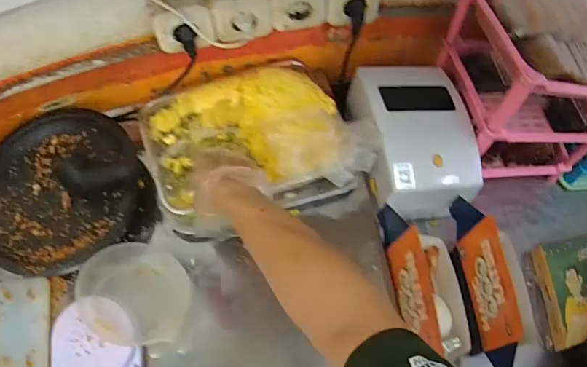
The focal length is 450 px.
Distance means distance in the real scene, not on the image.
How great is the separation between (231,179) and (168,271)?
0.720 feet

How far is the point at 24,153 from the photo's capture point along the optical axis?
67.7 cm

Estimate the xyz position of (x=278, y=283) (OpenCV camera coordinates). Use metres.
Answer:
(-0.013, 0.092, 0.412)

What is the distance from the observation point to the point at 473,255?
66.9cm

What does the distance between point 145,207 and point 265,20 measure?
0.347 metres

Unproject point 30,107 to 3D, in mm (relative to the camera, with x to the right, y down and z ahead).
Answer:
(-446, -156, 692)

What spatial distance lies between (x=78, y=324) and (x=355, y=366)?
422 millimetres

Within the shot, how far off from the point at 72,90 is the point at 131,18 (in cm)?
17.6

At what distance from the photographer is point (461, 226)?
27.89 inches

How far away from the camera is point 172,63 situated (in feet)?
2.318

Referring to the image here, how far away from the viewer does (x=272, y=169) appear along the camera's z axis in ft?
2.208

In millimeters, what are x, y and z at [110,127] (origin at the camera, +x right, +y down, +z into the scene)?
(-294, -101, 699)

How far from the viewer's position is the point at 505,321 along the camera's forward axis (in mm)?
577

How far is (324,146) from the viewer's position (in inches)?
25.95

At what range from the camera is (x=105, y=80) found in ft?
2.263

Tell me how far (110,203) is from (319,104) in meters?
0.357

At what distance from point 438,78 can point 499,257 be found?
0.300 meters

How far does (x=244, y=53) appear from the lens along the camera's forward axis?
76.1cm
